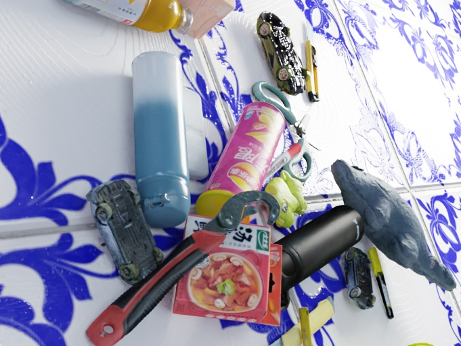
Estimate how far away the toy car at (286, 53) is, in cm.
107.3
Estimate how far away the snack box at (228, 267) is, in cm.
72.8
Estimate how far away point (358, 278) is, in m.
0.970
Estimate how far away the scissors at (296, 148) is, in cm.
101.0
